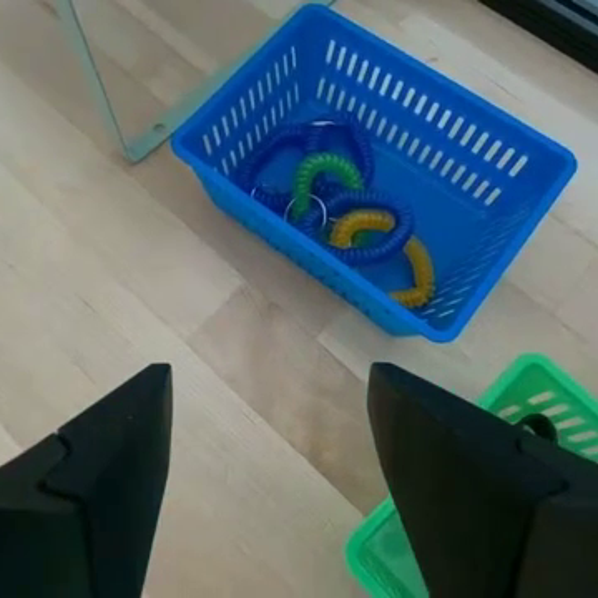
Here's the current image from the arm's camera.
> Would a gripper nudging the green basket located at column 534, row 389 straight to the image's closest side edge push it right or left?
right
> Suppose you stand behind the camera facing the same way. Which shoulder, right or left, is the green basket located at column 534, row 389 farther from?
left
